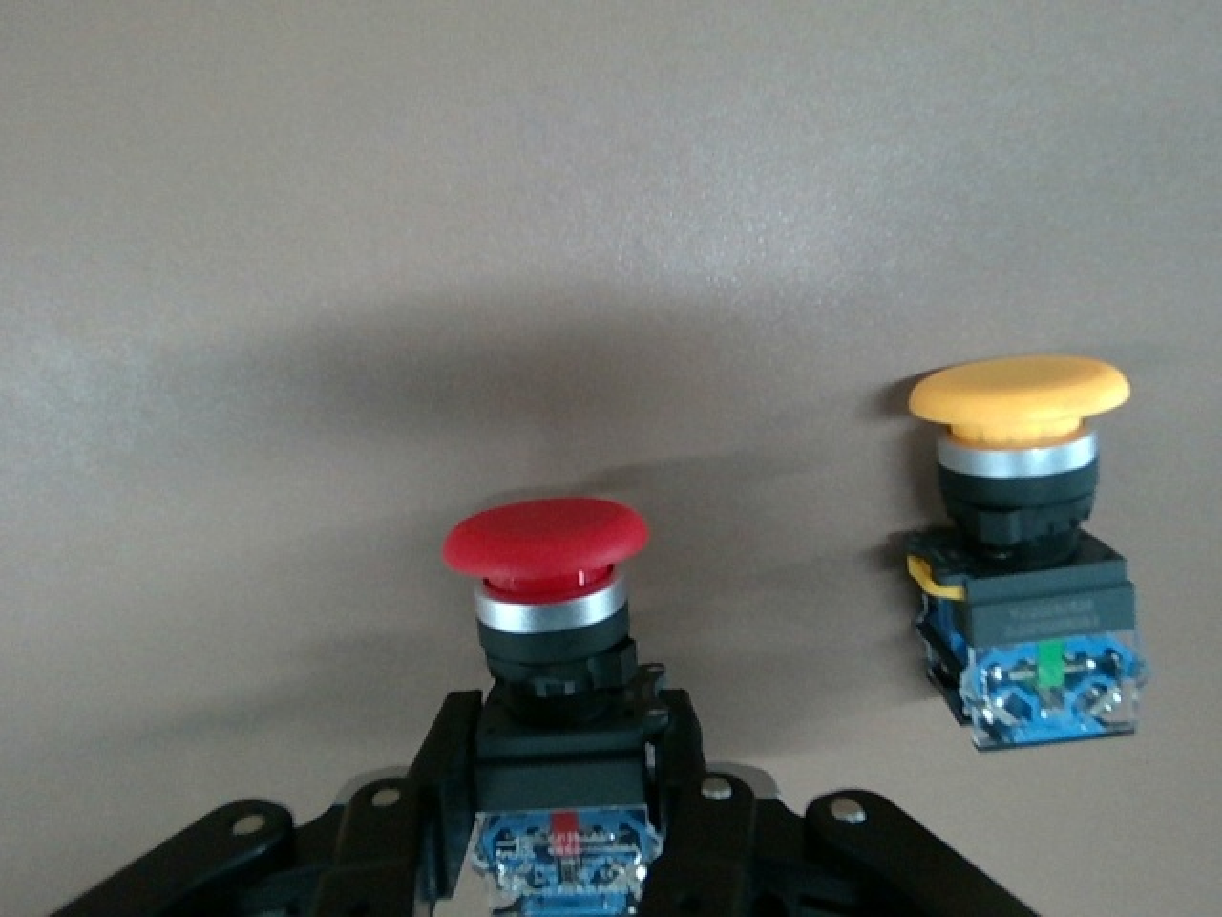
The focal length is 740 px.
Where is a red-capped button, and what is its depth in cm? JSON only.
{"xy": [537, 553], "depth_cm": 13.5}
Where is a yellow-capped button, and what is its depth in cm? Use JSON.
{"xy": [1012, 402], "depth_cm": 13.7}
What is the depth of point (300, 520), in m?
0.174
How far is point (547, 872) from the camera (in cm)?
14.3
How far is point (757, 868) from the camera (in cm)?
10.4
